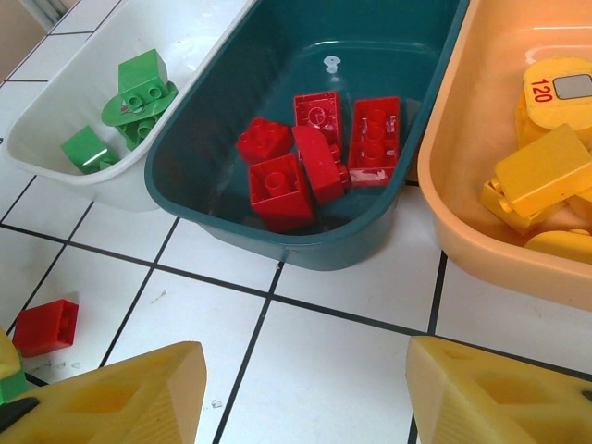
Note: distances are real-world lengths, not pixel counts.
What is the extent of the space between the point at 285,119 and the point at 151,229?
5.67 inches

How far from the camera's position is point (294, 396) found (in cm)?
20.3

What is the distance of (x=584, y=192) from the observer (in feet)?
0.57

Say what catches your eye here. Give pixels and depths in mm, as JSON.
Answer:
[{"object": "teal container", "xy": [370, 246], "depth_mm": 211}, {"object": "red lego", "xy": [44, 326], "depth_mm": 256}]

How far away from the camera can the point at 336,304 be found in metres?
0.22

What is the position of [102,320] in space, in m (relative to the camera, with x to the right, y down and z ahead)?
(-0.141, 0.069, 0.264)

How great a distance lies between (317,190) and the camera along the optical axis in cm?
23.1

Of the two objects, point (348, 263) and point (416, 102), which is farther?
point (416, 102)

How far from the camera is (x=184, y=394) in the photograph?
79 mm

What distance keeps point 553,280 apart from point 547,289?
20 millimetres

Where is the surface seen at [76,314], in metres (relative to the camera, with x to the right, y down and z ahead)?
(-0.164, 0.066, 0.271)

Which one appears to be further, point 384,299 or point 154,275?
point 154,275

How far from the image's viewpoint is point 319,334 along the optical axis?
0.712 feet

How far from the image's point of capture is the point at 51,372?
25.4 centimetres

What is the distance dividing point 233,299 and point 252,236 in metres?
0.07

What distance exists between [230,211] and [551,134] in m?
0.20

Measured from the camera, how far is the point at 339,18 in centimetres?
31.8

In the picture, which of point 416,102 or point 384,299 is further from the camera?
point 416,102
